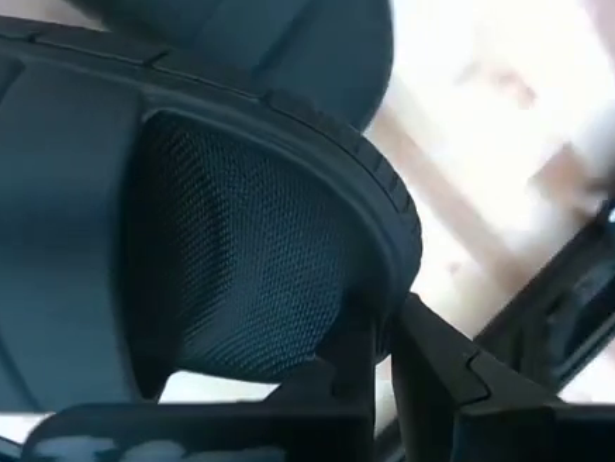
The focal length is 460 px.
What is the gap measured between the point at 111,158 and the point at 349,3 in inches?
4.56

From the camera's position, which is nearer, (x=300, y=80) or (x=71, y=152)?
(x=71, y=152)

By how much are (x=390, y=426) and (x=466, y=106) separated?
0.211 m

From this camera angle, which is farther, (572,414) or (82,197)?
(82,197)

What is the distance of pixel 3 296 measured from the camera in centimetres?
10.0

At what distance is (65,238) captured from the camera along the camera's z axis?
94 millimetres

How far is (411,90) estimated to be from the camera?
225 millimetres

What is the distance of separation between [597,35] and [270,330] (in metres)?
0.243

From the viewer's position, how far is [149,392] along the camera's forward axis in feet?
0.365

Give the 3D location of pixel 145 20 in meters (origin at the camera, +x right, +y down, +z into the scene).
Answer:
(-0.052, -0.068, 0.150)

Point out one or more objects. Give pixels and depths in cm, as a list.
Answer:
- wide strap (373,207): 9.2 cm

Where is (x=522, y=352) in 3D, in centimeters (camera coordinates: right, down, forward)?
(13.4, 7.6, 27.4)

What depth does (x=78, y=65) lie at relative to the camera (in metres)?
0.096

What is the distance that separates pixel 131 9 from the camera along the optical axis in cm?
14.8

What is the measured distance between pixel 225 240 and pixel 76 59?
0.157 ft

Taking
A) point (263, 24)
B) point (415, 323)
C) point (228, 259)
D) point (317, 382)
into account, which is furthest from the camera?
point (263, 24)

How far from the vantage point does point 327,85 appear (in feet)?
0.581

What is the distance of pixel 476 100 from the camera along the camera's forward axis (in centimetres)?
23.4
